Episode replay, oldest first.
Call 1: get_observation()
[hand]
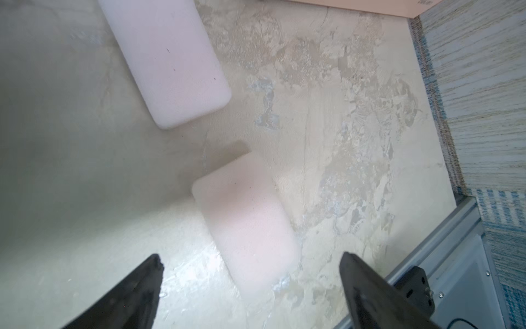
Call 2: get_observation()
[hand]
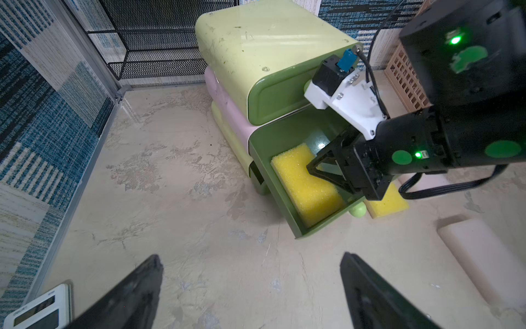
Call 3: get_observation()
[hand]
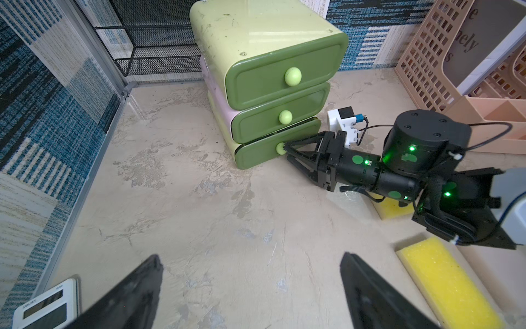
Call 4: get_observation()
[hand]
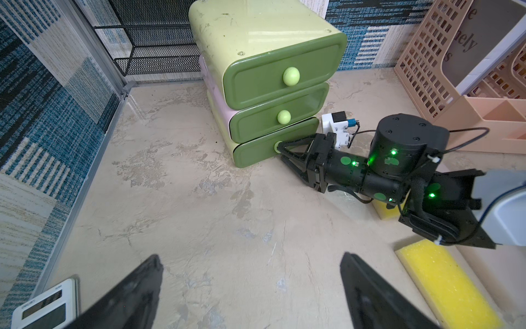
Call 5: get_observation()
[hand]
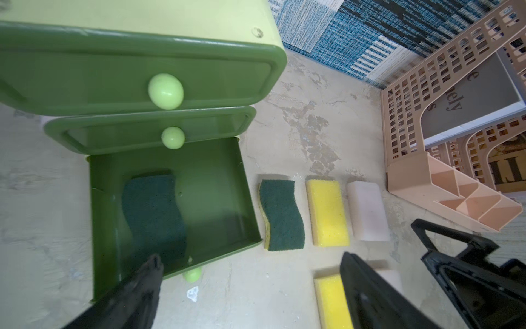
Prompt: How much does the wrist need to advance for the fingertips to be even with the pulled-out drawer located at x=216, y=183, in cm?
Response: Moving straight along its axis, the tool tip reaches the level of the pulled-out drawer located at x=216, y=183 after 19.9 cm.

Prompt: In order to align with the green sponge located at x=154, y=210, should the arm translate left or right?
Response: The green sponge located at x=154, y=210 is positioned to the gripper's left.

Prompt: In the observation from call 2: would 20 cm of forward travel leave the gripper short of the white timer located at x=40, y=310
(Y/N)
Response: N

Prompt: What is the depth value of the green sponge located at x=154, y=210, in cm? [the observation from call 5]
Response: The green sponge located at x=154, y=210 appears at a camera distance of 25.8 cm.

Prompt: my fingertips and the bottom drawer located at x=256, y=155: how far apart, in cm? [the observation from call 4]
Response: The bottom drawer located at x=256, y=155 is located 29.3 cm from the end effector's fingertips.

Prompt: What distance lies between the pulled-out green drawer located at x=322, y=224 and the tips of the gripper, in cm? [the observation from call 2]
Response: The distance separating the pulled-out green drawer located at x=322, y=224 from the fingertips is 16.4 cm.

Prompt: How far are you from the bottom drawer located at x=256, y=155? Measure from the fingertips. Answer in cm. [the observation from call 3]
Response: The gap from the gripper tips to the bottom drawer located at x=256, y=155 is around 29.1 cm.

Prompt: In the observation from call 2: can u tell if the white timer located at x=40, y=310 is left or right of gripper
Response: With the gripper as reference, the white timer located at x=40, y=310 sits to the left.

